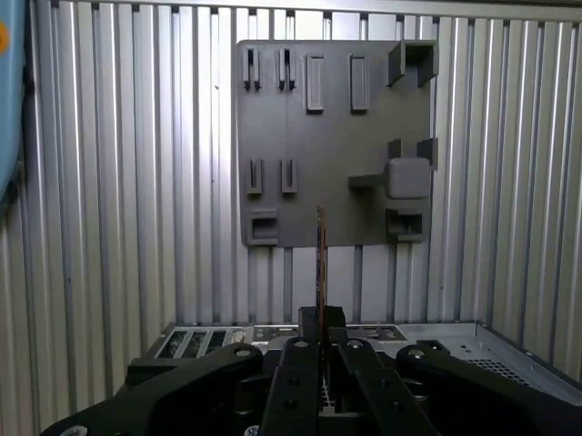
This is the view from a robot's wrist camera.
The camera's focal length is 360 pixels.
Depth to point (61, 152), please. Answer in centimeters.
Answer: 37.1 cm
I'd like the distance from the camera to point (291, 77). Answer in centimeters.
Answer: 36.2 cm
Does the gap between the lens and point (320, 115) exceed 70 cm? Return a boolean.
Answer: False
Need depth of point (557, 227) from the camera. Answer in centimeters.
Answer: 40.9 cm
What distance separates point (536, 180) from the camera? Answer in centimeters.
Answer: 40.3 cm
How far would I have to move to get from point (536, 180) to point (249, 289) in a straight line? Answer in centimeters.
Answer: 34.6 cm
